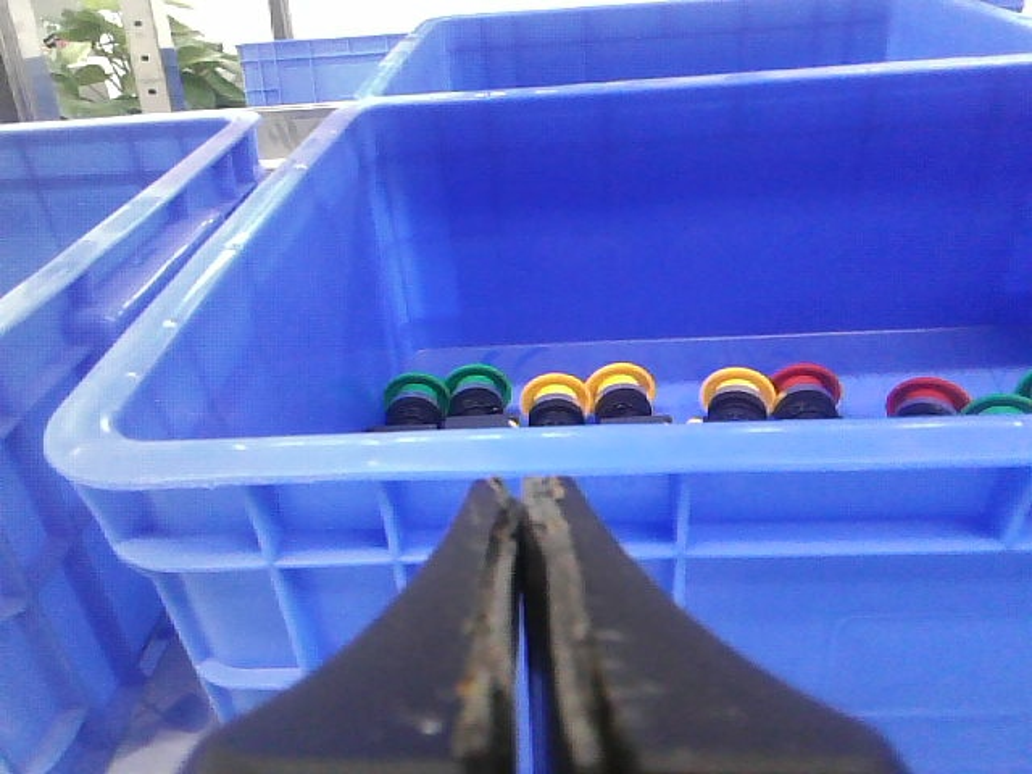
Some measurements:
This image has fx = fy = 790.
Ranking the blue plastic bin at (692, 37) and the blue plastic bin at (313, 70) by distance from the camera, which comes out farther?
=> blue plastic bin at (313, 70)
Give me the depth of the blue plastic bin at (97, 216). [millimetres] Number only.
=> 470
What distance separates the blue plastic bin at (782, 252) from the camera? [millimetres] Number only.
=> 474
